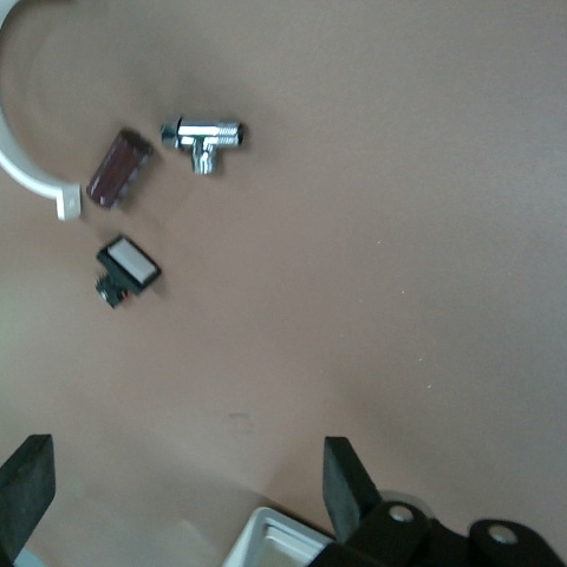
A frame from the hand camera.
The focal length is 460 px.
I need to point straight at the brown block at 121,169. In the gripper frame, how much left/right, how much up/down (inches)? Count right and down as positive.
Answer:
(-2.5, -5.4)
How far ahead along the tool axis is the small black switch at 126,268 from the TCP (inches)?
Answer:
9.0
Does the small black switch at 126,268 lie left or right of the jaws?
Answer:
left
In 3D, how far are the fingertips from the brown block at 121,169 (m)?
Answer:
0.251
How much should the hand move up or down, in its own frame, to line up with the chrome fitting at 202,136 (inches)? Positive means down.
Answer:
-6.1
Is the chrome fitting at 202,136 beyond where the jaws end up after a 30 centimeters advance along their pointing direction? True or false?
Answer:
False
